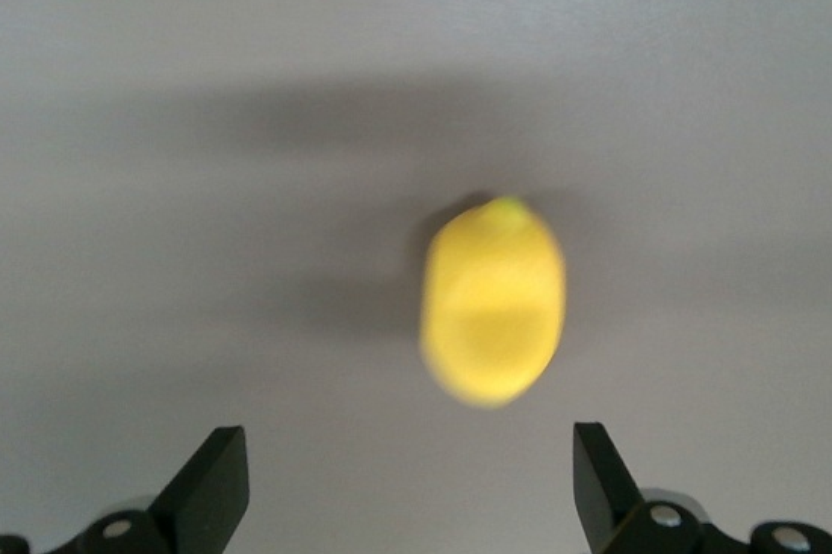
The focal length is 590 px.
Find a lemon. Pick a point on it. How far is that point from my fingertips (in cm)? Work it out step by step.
Where the fingertips would meet: pixel (410, 436), depth ≈ 16.4 cm
Lemon: pixel (492, 301), depth ≈ 23.3 cm
Forward = object depth − fingertip depth = 23.3 − 16.4 = 6.9 cm
Right of the fingertips ≈ 2.8 cm
Down from the fingertips ≈ -2.9 cm
Straight-line distance = √(forward² + right² + down²) = √(6.9² + 2.8² + (-2.9)²) = 8.0 cm
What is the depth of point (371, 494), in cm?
31.7
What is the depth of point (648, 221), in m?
0.271
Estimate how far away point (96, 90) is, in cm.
25.5
